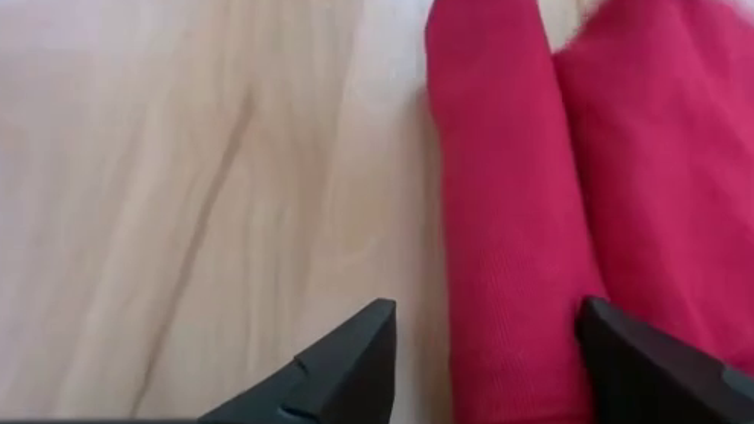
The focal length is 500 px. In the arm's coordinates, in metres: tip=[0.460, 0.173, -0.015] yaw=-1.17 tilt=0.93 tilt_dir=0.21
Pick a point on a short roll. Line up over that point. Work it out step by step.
Short roll: at (503, 217)
Spot straight below the gripper: (490, 315)
Gap right in the image ≈ -0.001 m
Gap up in the image ≈ 0.017 m
Image right, in the arm's axes = (cos(yaw), sin(yaw)) = (cos(-1.17), sin(-1.17)) = (0.390, -0.921)
Image up, in the arm's axes = (-sin(yaw), cos(yaw)) = (0.921, 0.390)
Move = gap right × image right + gap up × image up = -0.001 × (0.390, -0.921) + 0.017 × (0.921, 0.390) = (0.015, 0.008) m
Target = tip + move = (0.460, 0.173) + (0.015, 0.008) = (0.475, 0.181) m
Distance to move = √(0.015² + 0.008²) = 0.017 m
Lined up already (within 0.02 m)? 0.017 < 0.02, so yes
